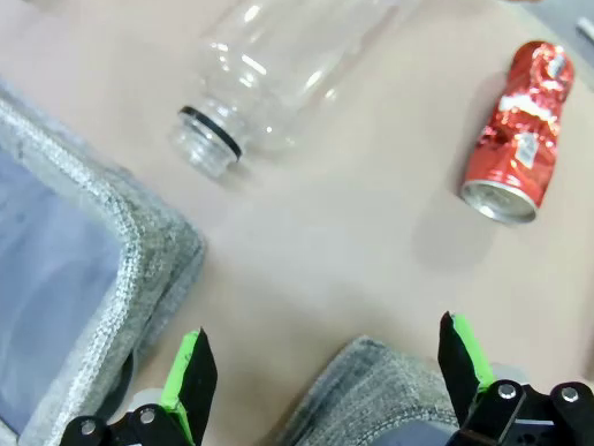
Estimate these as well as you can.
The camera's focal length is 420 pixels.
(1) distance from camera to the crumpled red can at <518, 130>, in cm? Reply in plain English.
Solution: In this image, the depth of the crumpled red can at <518, 130> is roughly 23.0 centimetres.
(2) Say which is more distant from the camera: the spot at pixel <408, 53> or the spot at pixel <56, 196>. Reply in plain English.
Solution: Comparing the spot at pixel <56, 196> and the spot at pixel <408, 53>, the more distant object is the spot at pixel <408, 53>.
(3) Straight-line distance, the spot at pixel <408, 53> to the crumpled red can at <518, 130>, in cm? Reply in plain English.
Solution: Between the spot at pixel <408, 53> and the crumpled red can at <518, 130>, the distance is 9.7 centimetres.
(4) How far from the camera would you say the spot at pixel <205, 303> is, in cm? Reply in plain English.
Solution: From the viewpoint of this photo, the spot at pixel <205, 303> is 24.3 centimetres away.
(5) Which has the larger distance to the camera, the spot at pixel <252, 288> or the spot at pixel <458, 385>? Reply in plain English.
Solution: Looking at the spot at pixel <252, 288> and the spot at pixel <458, 385>, the one further back is the spot at pixel <252, 288>.
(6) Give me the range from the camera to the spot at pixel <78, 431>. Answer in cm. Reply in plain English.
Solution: From the lens, the spot at pixel <78, 431> is about 9.2 centimetres away.
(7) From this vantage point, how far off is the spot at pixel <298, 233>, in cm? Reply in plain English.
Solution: The distance between the lens and the spot at pixel <298, 233> is 25.3 centimetres.
